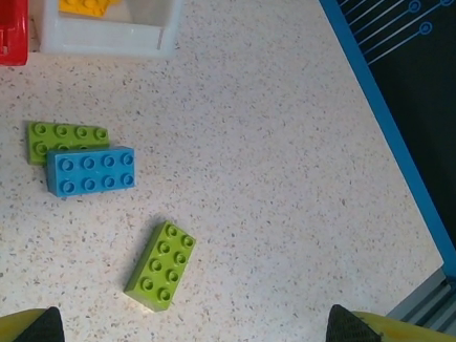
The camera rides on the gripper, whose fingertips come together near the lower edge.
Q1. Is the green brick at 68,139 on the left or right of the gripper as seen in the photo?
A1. Left, that's it.

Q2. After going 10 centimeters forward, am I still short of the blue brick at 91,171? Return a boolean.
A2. true

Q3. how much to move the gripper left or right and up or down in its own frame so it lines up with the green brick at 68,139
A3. The gripper should go 10.1 centimeters left and 4.3 centimeters down.

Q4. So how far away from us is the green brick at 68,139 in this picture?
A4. Its depth is about 32.0 centimeters.

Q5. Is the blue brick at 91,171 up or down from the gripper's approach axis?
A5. For pointing at the blue brick at 91,171, the required vertical shift in the tool frame is down.

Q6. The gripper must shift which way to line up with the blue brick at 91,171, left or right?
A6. Left, no doubt.

